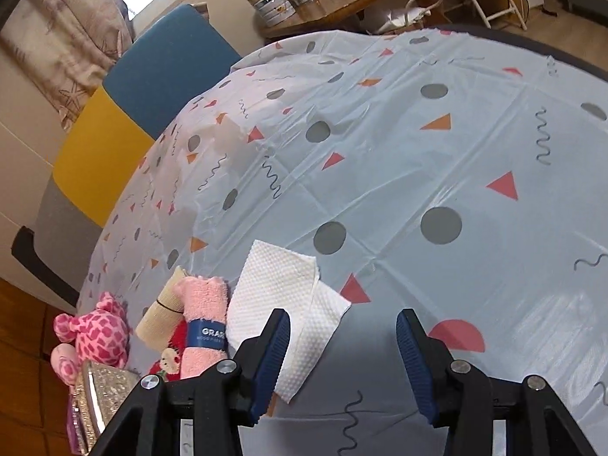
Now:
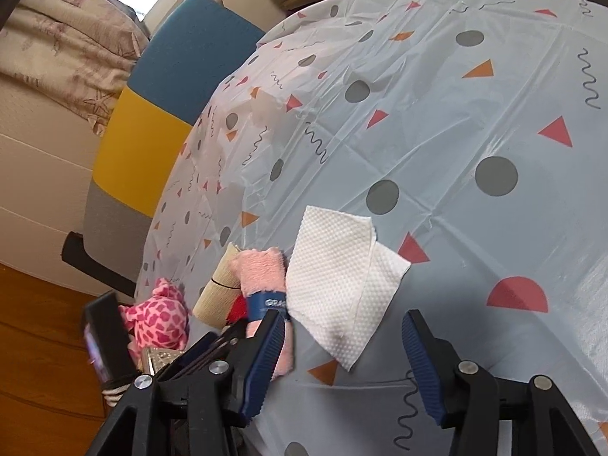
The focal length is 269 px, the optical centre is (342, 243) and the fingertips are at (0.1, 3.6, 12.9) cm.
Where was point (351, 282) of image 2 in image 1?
[293, 318]
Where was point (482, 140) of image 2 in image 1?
[432, 190]
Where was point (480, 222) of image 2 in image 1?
[421, 268]
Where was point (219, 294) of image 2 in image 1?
[162, 316]
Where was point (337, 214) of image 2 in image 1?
[283, 251]
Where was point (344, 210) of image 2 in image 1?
[290, 247]
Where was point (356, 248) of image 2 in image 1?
[299, 285]
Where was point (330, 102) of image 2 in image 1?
[290, 139]
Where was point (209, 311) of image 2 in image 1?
[151, 332]
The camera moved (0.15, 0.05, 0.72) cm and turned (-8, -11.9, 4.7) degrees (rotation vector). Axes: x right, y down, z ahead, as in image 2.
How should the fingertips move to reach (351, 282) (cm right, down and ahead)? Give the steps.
Same point in image 1: (293, 318)
Lens distortion: small
Corrected for the turn = (293, 318) rotated by (8, 11.9, -4.7) degrees = (355, 279)
Shift in x = 355 - 351 = 4 px, too small to triangulate
Depth by eye ≈ 20.4 cm
Right of the camera = (x - centre x) × depth / focal length = (351 - 342) × 20.4 / 269 = 0.7 cm
Down from the camera = (y - centre y) × depth / focal length = (282 - 243) × 20.4 / 269 = 3.0 cm
From the fingertips = (right, down, depth) - fingertips = (0.7, 3.0, 20.4) - (0.1, 3.6, 12.9) = (0.6, -0.6, 7.5) cm
Is that point where the fingertips would close? no
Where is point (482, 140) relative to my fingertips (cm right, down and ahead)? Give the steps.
Same point in image 1: (432, 190)
Lens distortion: too large to triangulate
Depth by eye ≈ 16.6 cm
Right of the camera ≈ 10.2 cm
Down from the camera ≈ -7.4 cm
From the fingertips = (right, down, depth) - fingertips = (10.2, -7.4, 16.6) - (0.1, 3.6, 12.9) = (10.1, -11.0, 3.7) cm
Is that point where the fingertips would close? no
